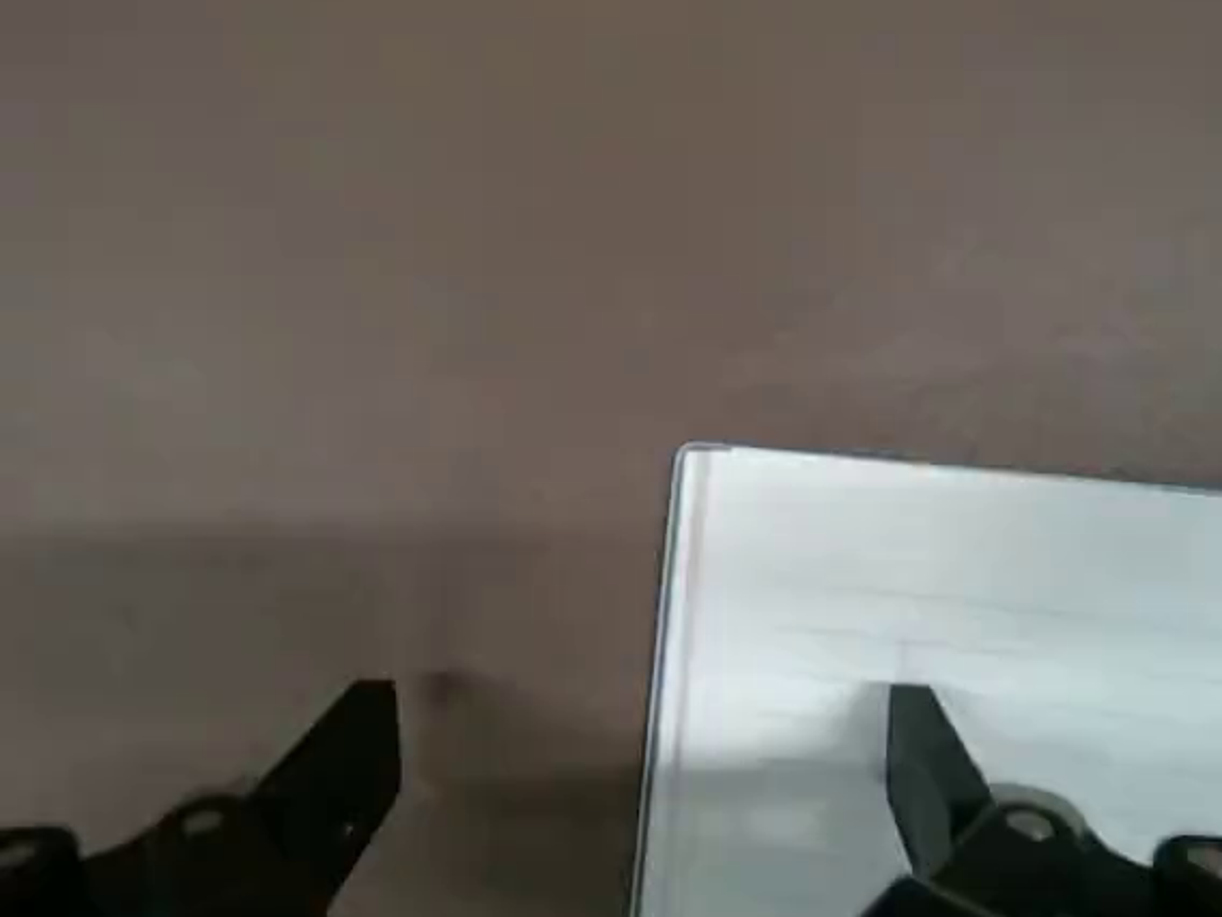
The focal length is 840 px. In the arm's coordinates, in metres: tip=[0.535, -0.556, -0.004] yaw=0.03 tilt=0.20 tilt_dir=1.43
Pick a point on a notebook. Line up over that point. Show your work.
Notebook: pixel (1149, 655)
Spot straight below the gripper: (648, 695)
Offset right in the image ≈ 0.088 m
Offset up in the image ≈ 0.008 m
Image right, in the arm's axes = (cos(yaw), sin(yaw)) = (cos(0.03), sin(0.03)) = (1.000, 0.030)
Image up, in the arm's axes = (-sin(yaw), cos(yaw)) = (-0.030, 1.000)
Move = offset right × image right + offset up × image up = 0.088 × (1.000, 0.030) + 0.008 × (-0.030, 1.000) = (0.088, 0.011) m
New position = tip + move = (0.535, -0.556) + (0.088, 0.011) = (0.623, -0.545) m
Distance to move = √(0.088² + 0.011²) = 0.089 m
Already lined up (within 0.02 m)? 0.089 ≥ 0.02, so no
